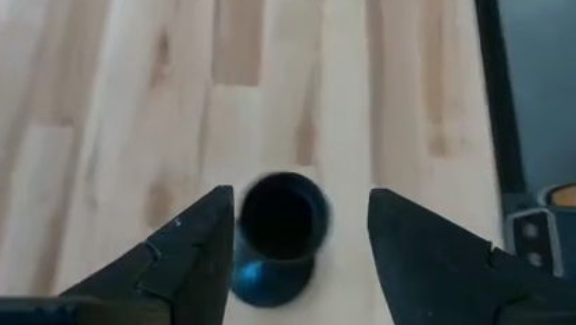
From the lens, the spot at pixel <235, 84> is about 36.5 cm away.
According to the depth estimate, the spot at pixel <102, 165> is 33.6 cm from the camera.
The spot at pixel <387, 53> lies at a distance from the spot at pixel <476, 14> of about 9.5 cm.
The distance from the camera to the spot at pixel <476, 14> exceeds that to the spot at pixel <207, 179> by 6.5 cm.
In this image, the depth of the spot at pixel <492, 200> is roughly 35.3 cm.
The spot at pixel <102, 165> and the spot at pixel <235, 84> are 12.3 cm apart.
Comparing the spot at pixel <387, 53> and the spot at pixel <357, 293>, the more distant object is the spot at pixel <387, 53>.
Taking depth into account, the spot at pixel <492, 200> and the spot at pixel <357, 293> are 12.7 cm apart.
